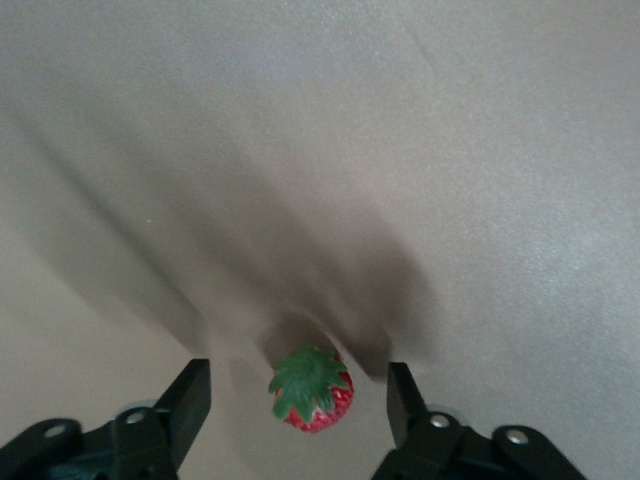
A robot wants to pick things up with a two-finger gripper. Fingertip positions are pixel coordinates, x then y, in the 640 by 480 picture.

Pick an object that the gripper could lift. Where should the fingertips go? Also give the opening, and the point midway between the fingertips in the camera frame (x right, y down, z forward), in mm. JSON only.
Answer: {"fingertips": [[250, 333], [386, 404]], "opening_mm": 61, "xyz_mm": [-2, 49, 153]}

